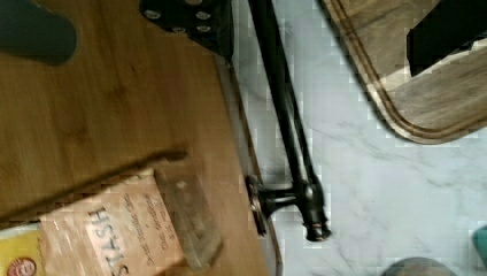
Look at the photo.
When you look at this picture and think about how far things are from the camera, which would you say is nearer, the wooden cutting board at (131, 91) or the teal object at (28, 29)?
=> the teal object
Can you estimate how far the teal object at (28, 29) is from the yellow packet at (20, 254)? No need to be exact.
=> 16 centimeters
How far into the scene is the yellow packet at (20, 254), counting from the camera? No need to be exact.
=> 25 centimeters
